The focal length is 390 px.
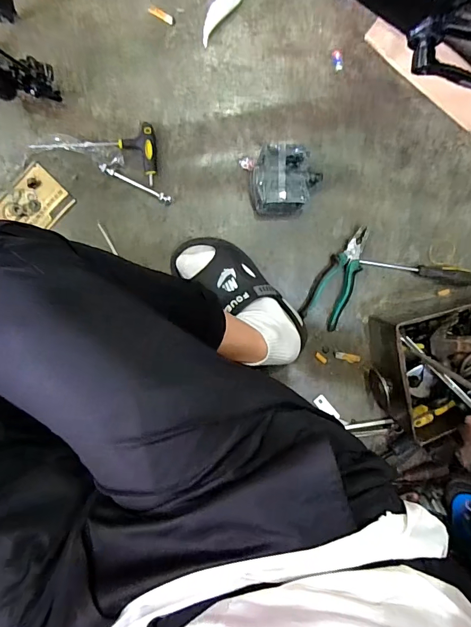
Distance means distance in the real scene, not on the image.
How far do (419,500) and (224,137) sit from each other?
770mm

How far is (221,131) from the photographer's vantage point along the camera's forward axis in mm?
681

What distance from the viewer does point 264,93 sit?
67.7 centimetres

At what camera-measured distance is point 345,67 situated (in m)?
0.67

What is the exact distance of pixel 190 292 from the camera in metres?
0.50

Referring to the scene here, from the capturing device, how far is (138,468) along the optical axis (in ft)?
1.02

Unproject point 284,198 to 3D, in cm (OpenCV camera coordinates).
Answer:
(8.0, -19.0, 65.0)

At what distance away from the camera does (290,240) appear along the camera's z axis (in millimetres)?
713

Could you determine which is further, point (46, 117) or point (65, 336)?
point (46, 117)

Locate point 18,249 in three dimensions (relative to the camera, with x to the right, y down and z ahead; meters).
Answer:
(-0.196, -0.058, 0.355)

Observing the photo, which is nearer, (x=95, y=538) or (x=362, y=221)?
(x=95, y=538)

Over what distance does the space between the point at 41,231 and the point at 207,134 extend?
0.40 metres

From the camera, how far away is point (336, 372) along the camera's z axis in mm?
752

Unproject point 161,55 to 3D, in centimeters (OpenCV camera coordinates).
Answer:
(-12.3, -43.1, 65.7)

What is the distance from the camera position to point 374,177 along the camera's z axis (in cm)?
70.7

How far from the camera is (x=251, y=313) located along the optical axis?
61.9 cm

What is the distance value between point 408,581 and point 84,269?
360mm

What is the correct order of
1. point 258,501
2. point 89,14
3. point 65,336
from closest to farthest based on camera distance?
point 258,501 < point 65,336 < point 89,14

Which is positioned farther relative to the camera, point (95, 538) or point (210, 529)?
point (95, 538)

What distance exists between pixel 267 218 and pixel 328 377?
0.32 m

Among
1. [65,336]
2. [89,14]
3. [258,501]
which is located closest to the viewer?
[258,501]

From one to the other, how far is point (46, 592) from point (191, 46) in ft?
2.50

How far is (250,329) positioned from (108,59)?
1.670 feet
